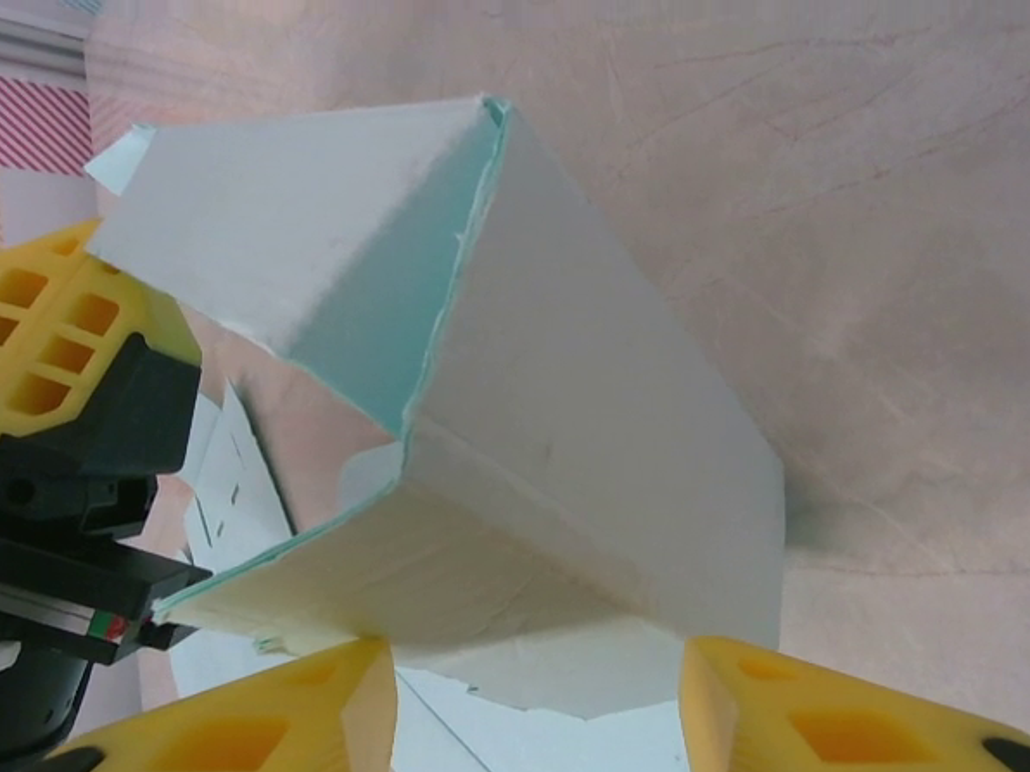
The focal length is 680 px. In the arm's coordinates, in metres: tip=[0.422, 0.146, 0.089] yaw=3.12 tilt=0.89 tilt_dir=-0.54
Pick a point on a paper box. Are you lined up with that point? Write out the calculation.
Paper box: at (488, 513)
Spot straight below the gripper: (584, 652)
Error right in the picture ≈ 0.012 m, after correcting for the viewing angle (in raw pixels, the point is left of the landing spot)
Error up in the picture ≈ 0.026 m
Picture right, in the arm's axes = (cos(yaw), sin(yaw)) = (cos(3.12), sin(3.12)) = (-1.000, 0.022)
Picture up, in the arm's axes = (-sin(yaw), cos(yaw)) = (-0.022, -1.000)
Move = error right * picture right + error up * picture up = 0.012 * (-1.000, 0.022) + 0.026 * (-0.022, -1.000) = (-0.013, -0.026) m
New position = tip + move = (0.422, 0.146) + (-0.013, -0.026) = (0.409, 0.120) m
Length of the move = sqrt((-0.013)^2 + (-0.026)^2) = 0.029 m
Lined up (within 0.02 m)? 0.029 >= 0.02, so no
